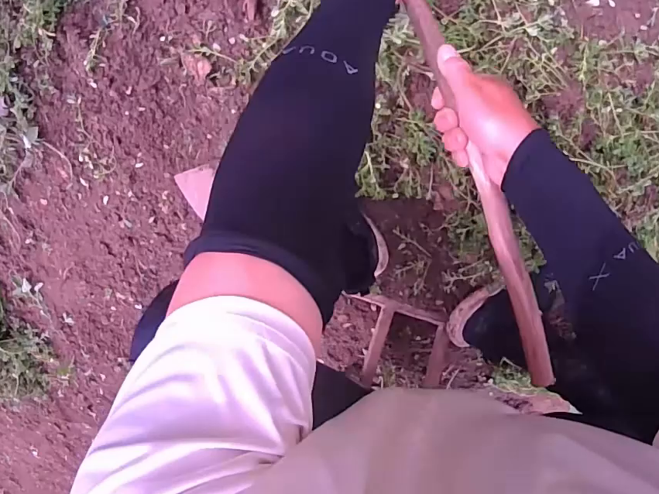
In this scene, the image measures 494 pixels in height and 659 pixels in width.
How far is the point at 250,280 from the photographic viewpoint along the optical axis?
215 millimetres

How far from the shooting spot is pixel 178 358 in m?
0.195

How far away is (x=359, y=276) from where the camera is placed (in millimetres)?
671

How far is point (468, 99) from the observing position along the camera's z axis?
1.172 feet

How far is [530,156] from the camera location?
1.119 feet

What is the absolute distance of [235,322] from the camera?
0.658 feet

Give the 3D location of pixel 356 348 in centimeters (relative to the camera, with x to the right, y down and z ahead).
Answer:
(4.6, 19.2, 88.2)

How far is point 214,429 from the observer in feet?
0.577

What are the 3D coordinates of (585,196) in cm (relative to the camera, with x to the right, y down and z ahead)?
(18.9, -3.6, 31.6)

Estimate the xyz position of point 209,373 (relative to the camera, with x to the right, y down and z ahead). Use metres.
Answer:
(-0.051, 0.052, 0.187)

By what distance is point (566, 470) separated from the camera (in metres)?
0.220

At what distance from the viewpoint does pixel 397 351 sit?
87.5 cm
